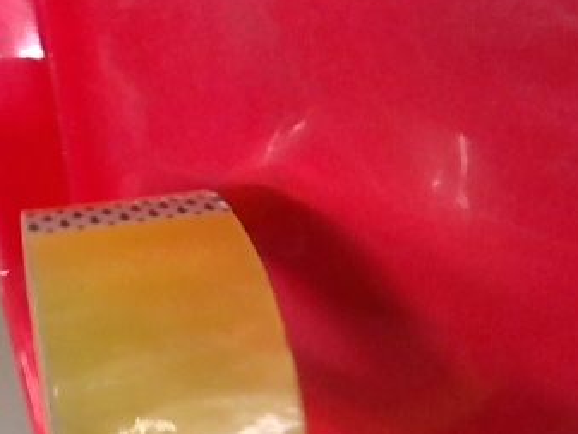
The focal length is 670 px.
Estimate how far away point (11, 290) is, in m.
0.274
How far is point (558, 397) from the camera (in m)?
0.139
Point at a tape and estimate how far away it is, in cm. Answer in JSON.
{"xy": [168, 379], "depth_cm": 13.1}
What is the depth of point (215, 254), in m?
0.148
